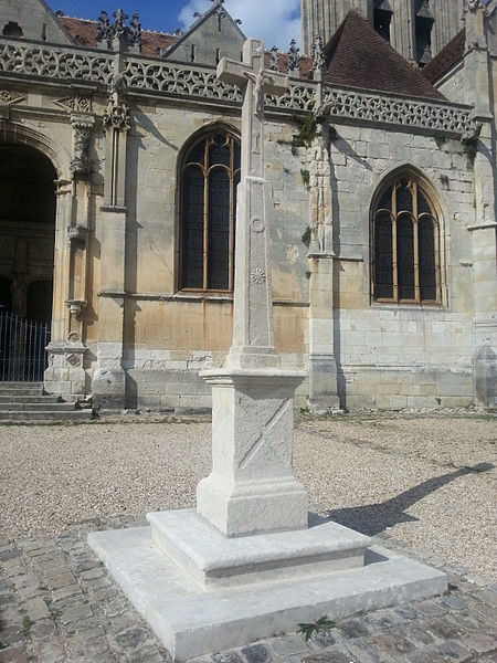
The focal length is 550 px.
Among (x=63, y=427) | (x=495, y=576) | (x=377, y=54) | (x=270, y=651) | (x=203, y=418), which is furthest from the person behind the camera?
(x=377, y=54)

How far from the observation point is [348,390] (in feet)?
43.2

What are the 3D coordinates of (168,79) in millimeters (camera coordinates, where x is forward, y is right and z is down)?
(12781, -1864, -5874)

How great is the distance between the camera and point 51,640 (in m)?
2.50

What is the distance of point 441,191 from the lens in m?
14.4

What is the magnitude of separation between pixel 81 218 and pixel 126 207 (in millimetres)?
1020

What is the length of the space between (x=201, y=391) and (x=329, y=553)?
9458 mm

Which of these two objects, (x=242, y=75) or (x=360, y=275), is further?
(x=360, y=275)

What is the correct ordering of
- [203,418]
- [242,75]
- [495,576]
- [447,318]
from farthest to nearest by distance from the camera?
1. [447,318]
2. [203,418]
3. [242,75]
4. [495,576]

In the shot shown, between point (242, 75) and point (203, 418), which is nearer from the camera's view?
point (242, 75)

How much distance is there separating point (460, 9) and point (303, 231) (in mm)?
17911

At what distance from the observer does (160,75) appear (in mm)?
12766

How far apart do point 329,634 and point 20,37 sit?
1452 centimetres

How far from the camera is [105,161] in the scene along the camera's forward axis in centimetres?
1233

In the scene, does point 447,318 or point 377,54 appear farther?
point 377,54

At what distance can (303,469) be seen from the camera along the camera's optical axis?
6.55 metres

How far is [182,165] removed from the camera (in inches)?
515

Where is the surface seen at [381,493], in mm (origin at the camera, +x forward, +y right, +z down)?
(5410, 1311, 1594)

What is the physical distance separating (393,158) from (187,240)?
578cm

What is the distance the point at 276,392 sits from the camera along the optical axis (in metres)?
3.49

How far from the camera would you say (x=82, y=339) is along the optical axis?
11930 millimetres

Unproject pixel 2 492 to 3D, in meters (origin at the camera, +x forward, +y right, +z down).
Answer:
(5.25, -2.35, 1.54)

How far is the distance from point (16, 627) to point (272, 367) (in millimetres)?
1957
